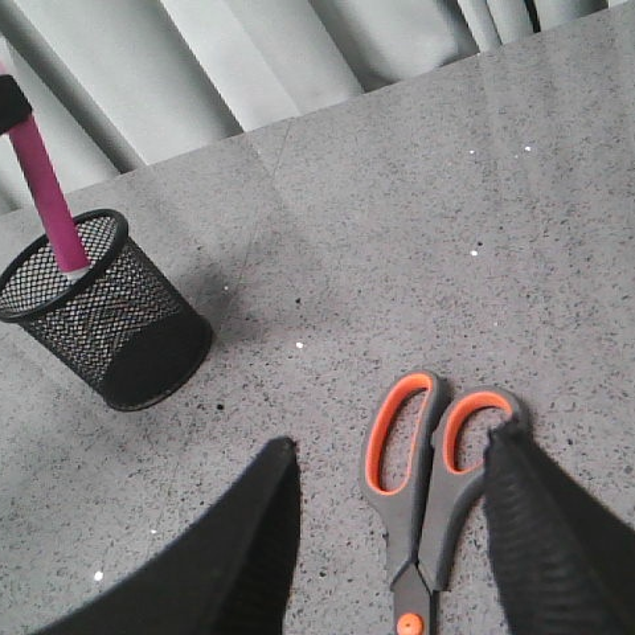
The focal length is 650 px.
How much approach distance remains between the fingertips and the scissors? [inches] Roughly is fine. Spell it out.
Five inches.
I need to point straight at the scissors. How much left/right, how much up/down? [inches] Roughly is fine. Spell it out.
One inch right, then four inches down.
